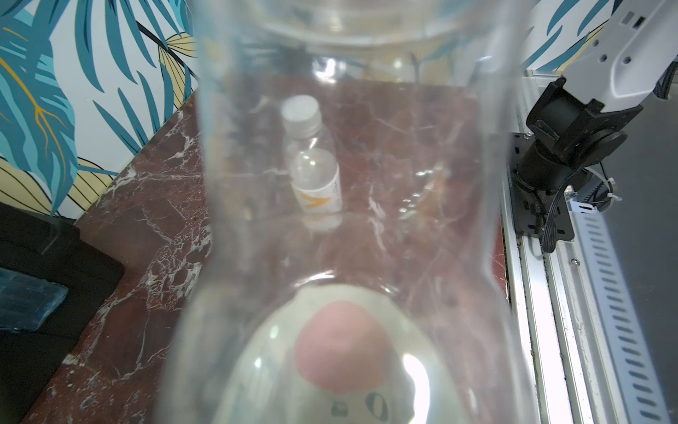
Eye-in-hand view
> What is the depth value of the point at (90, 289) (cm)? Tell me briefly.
31.8 centimetres, roughly.
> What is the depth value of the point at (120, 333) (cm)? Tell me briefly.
32.2 centimetres, roughly.
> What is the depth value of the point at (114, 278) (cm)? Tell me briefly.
34.9 centimetres, roughly.
